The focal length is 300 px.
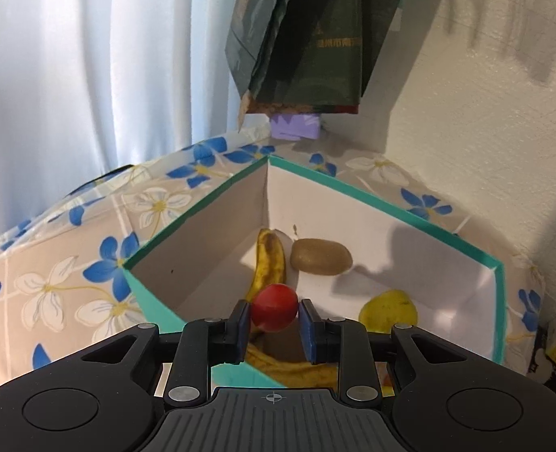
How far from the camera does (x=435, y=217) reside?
1.502ft

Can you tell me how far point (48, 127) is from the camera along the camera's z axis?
0.358m

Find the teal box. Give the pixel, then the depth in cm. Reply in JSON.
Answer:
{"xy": [393, 213], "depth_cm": 29.4}

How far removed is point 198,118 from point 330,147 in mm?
269

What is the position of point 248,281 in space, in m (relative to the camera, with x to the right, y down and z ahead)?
(-0.033, 0.063, 0.339)

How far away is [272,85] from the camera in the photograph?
0.386m

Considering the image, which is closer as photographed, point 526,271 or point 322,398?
point 322,398

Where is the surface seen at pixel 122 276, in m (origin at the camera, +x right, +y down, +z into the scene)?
(-0.184, 0.059, 0.322)

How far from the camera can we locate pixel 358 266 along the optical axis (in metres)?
0.360

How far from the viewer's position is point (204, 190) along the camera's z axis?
1.485 feet

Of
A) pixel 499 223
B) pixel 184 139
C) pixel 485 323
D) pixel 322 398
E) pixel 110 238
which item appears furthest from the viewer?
pixel 184 139

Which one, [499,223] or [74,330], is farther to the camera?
[499,223]

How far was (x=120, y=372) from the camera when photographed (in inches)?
2.49

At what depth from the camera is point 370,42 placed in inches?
12.88

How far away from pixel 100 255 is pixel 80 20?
1.133ft

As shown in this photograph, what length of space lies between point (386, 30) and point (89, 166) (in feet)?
1.689

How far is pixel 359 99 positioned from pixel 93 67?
399 mm

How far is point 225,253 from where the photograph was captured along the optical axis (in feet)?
1.157

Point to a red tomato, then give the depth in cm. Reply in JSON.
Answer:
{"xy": [273, 307], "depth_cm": 13.1}
